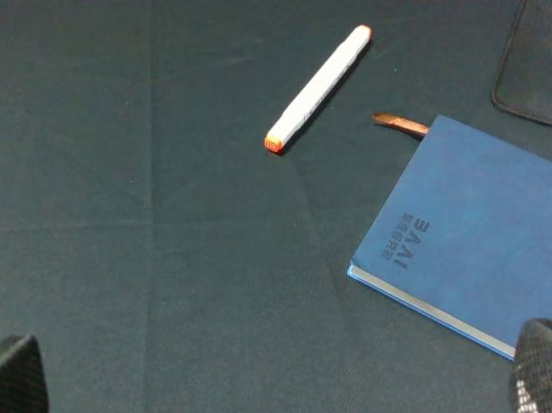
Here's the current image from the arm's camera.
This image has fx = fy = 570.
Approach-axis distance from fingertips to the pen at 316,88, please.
roughly 37.0cm
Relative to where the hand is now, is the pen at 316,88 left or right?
right
